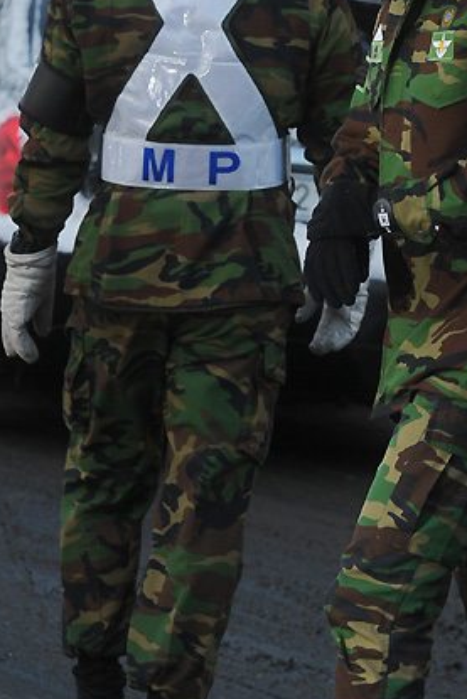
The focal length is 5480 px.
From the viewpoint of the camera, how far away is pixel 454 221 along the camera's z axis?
8.39 meters

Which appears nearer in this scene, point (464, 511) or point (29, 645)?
point (464, 511)

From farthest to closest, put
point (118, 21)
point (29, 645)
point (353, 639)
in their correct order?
point (29, 645), point (118, 21), point (353, 639)

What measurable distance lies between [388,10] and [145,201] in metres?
2.27

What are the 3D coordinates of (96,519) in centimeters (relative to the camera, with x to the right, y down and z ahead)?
(-28, 35, 1113)

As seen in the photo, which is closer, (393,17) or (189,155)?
(393,17)

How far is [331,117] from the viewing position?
37.2ft

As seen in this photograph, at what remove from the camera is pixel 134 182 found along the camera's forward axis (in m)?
10.9

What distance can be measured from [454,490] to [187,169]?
8.55 feet

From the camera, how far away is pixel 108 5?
35.0ft

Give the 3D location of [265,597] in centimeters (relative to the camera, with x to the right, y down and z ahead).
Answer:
(8, 65, 1447)

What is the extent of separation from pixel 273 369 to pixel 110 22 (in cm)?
81

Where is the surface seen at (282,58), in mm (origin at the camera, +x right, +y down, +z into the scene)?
(98, -585, 11009)

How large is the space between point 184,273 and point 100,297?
0.19 meters

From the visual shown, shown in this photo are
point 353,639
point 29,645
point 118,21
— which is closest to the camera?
point 353,639

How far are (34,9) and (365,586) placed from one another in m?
10.4

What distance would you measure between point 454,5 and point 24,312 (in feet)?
9.19

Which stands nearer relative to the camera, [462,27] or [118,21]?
[462,27]

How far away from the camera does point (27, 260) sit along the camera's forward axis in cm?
1105

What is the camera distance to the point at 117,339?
10903 millimetres

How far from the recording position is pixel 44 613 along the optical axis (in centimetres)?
1369

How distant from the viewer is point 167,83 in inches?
426

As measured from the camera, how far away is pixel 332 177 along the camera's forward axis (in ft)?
29.0
